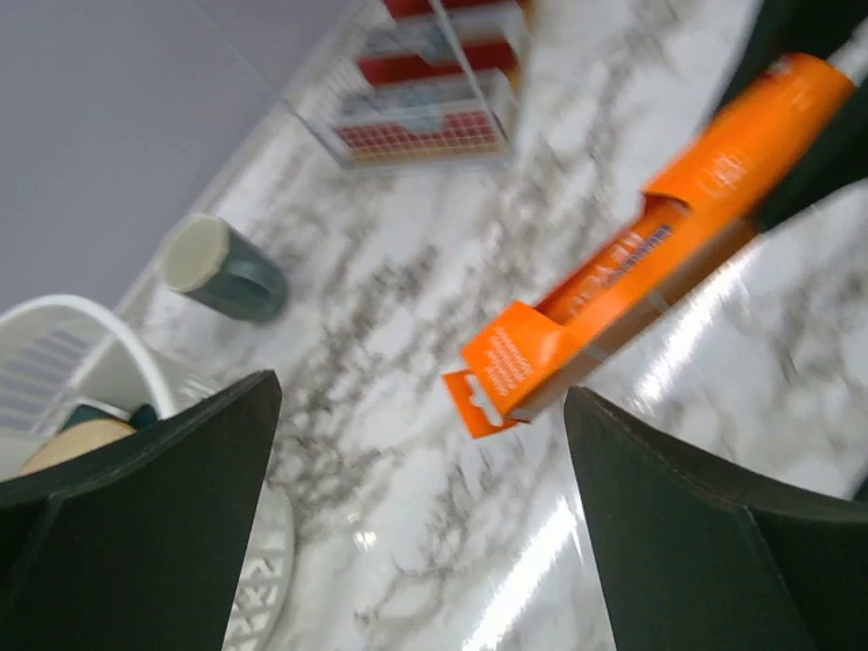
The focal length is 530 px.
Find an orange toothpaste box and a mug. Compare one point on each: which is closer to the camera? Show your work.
Orange toothpaste box: at (535, 351), depth ≈ 20.5 cm
Mug: at (209, 263), depth ≈ 50.2 cm
Depths: 20.5 < 50.2
Answer: orange toothpaste box
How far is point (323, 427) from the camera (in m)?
0.507
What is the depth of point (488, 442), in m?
0.439
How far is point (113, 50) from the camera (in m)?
0.563
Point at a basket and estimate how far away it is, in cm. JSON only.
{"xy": [68, 353], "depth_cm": 55.0}
